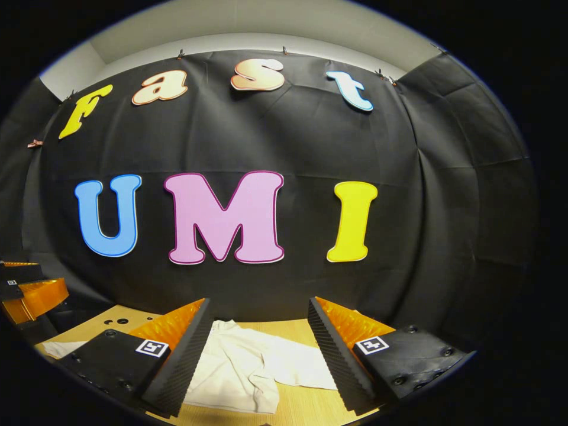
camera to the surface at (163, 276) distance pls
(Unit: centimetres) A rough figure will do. 52 cm.
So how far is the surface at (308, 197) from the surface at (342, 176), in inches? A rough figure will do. 6 in.
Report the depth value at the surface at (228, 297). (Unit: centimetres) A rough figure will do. 58 cm.
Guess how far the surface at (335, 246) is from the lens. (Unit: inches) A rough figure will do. 24 in.
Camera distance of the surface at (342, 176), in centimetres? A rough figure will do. 60 cm.
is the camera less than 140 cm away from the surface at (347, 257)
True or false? True.
